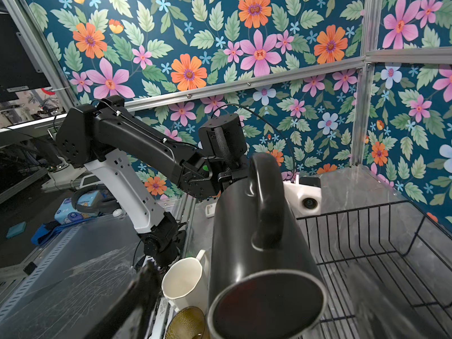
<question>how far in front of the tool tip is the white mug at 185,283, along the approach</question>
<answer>~206 mm</answer>
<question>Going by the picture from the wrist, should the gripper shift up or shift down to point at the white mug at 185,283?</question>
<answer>down</answer>
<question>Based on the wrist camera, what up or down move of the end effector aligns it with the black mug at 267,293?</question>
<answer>down by 26 mm</answer>
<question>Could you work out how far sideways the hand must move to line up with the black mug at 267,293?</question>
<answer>right by 11 mm</answer>
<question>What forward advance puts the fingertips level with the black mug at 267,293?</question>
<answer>~5 mm</answer>
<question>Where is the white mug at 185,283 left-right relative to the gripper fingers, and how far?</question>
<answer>left by 146 mm</answer>
